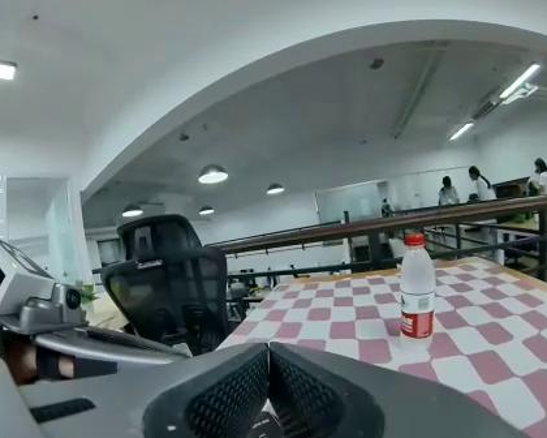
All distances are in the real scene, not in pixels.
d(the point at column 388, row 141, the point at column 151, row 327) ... 5.966 metres
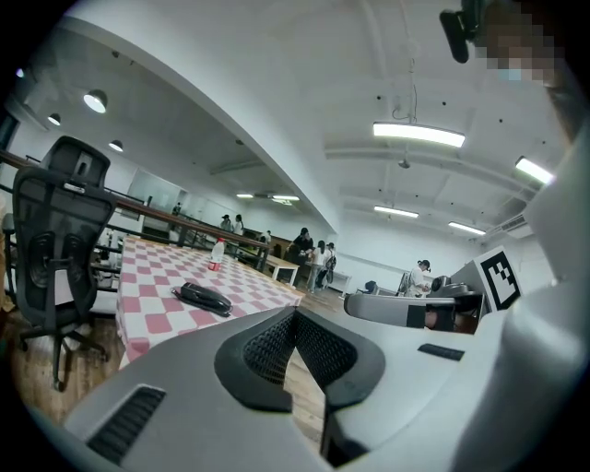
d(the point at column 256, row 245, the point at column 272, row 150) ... 1.367 metres
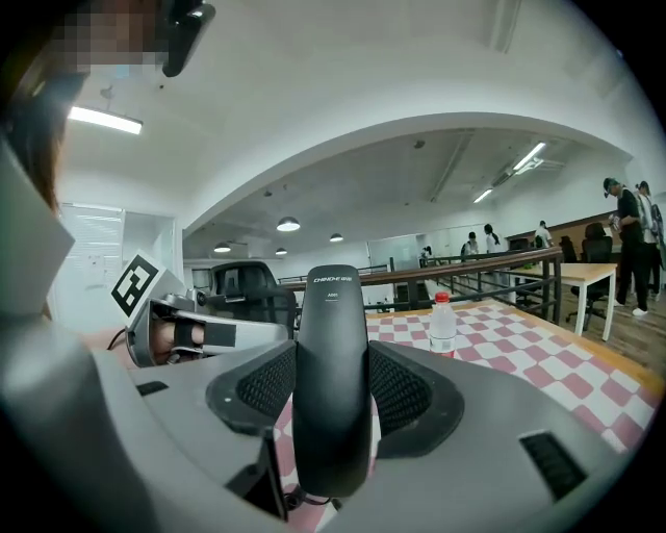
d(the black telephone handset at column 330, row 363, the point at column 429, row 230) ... 5.971 metres
